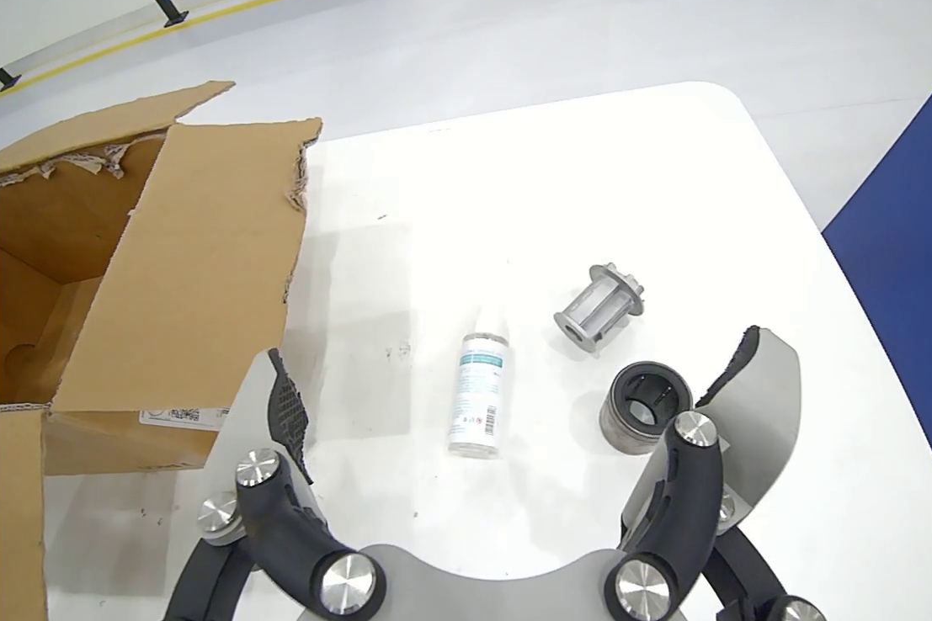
From the viewpoint of this photo, the dark cylinder is 11 inches away.
From the look of it, the open cardboard box is 10 inches from the camera.
The distance between the lens and the white bottle is 12 inches.
